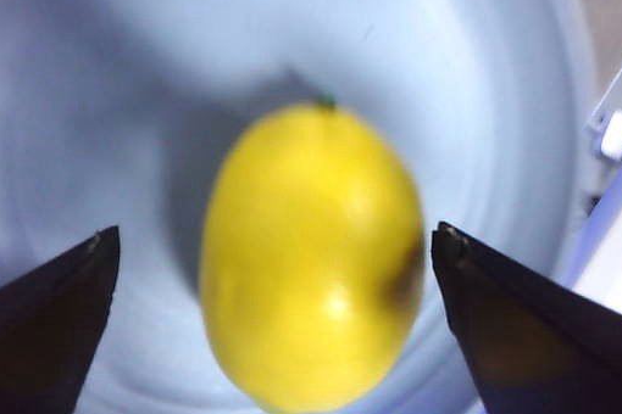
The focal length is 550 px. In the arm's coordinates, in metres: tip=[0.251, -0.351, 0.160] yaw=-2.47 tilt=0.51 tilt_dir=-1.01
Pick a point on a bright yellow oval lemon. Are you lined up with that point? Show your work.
Bright yellow oval lemon: pixel (311, 257)
Going straight down, the gripper lands at: (275, 240)
Offset right in the picture ≈ 0.010 m
Offset up in the picture ≈ -0.004 m
Picture right, in the arm's axes = (cos(yaw), sin(yaw)) = (cos(-2.47), sin(-2.47)) = (-0.783, -0.622)
Picture up, in the arm's axes = (-sin(yaw), cos(yaw)) = (0.622, -0.783)
Move = offset right × picture right + offset up × picture up = 0.010 × (-0.783, -0.622) + (-0.004) × (0.622, -0.783) = (-0.010, -0.003) m
New position = tip + move = (0.251, -0.351) + (-0.010, -0.003) = (0.241, -0.354) m
Length of the move = √((-0.010)² + (-0.003)²) = 0.010 m
Lined up (within 0.02 m)? 0.010 < 0.02, so yes
